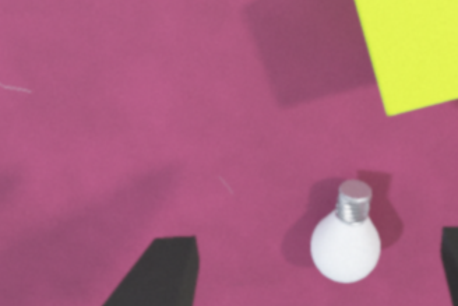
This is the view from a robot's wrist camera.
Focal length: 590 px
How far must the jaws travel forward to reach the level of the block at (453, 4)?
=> That'd be 2.5 inches.
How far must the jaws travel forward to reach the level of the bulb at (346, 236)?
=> That'd be 3.6 inches.
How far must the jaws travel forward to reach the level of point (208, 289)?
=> That'd be 4.5 inches.
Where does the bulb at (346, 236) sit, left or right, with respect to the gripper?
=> My answer: right.
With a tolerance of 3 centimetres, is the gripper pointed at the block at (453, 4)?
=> No
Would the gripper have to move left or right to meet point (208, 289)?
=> left
